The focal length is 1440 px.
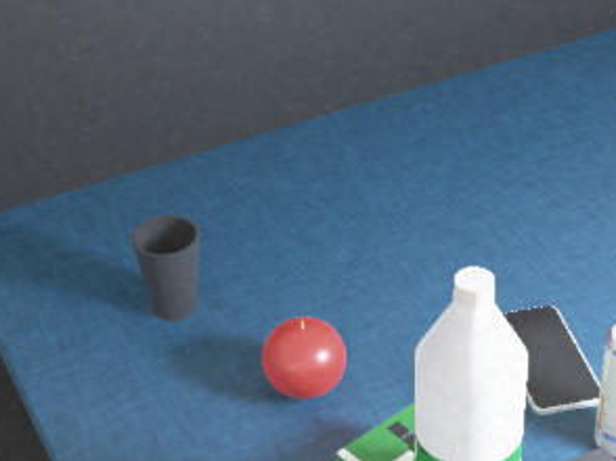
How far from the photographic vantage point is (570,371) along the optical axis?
1443 millimetres

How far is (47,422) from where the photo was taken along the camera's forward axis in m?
1.43

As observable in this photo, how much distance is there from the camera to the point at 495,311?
43.23 inches

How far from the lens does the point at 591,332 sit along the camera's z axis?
150.3cm

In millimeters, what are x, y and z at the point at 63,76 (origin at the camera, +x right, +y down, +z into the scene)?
(-282, -178, 1665)

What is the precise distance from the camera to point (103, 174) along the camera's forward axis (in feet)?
5.78

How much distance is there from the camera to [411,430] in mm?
1293

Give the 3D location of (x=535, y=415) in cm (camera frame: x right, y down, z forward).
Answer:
(22.2, 18.1, 140.7)

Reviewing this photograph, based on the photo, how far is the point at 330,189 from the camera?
1.73 metres

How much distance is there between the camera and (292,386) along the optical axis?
4.596ft

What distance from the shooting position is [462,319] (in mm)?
1091
